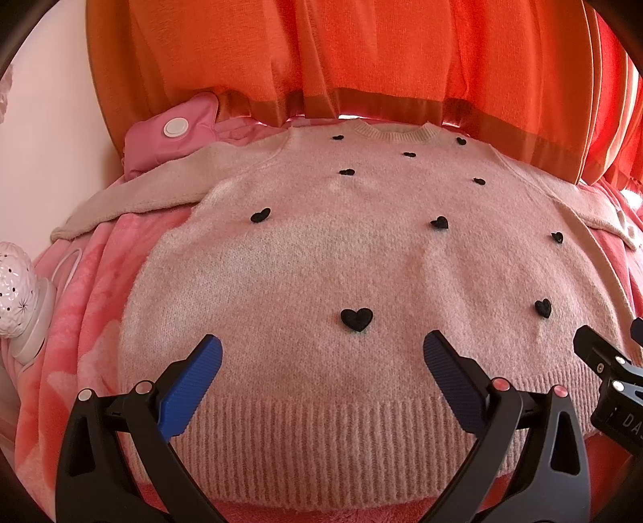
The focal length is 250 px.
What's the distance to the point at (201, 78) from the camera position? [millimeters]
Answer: 370
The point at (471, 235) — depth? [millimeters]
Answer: 190
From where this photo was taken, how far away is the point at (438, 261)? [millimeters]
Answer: 169
